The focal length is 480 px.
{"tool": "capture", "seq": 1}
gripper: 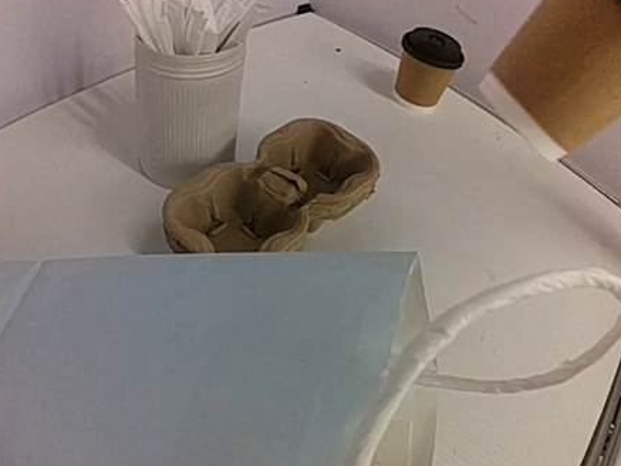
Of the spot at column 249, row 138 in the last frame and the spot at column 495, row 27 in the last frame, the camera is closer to the spot at column 249, row 138 in the last frame.
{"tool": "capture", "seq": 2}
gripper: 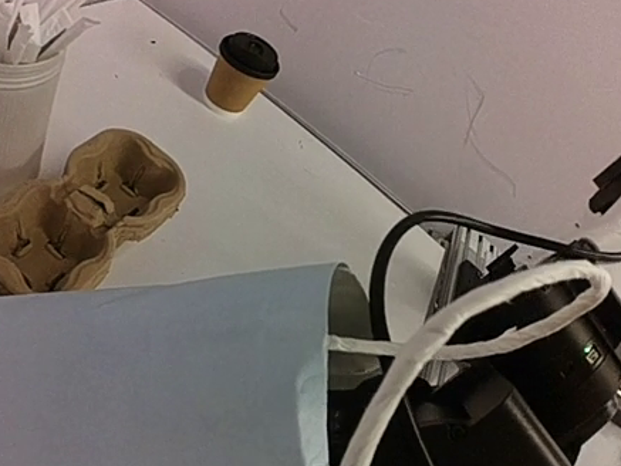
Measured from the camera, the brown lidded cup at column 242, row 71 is 60.6 cm away.
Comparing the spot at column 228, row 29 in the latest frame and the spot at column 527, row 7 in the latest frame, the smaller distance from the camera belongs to the spot at column 527, row 7 in the latest frame.
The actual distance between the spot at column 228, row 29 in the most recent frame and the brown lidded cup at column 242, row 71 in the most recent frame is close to 22.0 cm.
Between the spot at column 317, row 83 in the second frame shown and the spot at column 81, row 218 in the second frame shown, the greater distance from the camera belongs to the spot at column 317, row 83 in the second frame shown.
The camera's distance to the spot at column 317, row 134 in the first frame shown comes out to 48.4 cm.
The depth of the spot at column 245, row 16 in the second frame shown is 75.1 cm.
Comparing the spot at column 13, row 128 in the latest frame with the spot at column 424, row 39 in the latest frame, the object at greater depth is the spot at column 424, row 39 in the latest frame.
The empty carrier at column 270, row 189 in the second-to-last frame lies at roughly 40.9 cm from the camera.
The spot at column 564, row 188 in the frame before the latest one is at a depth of 62.0 cm.
